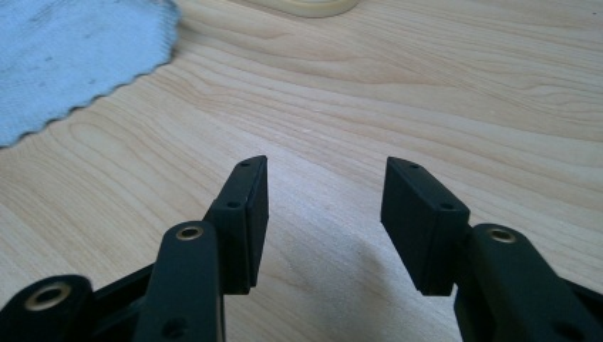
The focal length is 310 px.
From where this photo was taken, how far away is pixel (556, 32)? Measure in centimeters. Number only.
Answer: 19.5
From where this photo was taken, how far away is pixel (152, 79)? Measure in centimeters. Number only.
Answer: 18.5
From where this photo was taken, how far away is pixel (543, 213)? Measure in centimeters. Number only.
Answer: 12.5
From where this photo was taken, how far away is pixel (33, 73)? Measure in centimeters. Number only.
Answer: 19.3
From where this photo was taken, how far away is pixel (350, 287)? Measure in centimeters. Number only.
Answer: 11.2
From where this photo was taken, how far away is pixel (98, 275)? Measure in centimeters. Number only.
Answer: 11.9
